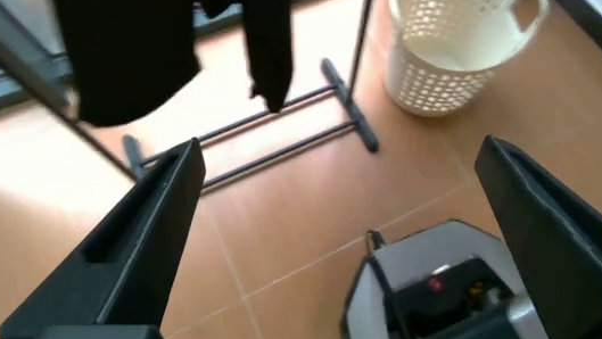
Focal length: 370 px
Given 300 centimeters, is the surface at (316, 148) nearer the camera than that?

yes

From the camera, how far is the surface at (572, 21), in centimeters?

approximately 154.8 centimeters

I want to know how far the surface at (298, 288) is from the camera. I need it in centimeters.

approximately 112.4 centimeters

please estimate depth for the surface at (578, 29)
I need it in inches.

approximately 60.3 inches

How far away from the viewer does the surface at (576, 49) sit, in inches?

approximately 58.3 inches

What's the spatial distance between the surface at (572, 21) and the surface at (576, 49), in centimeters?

approximately 16.6 centimeters

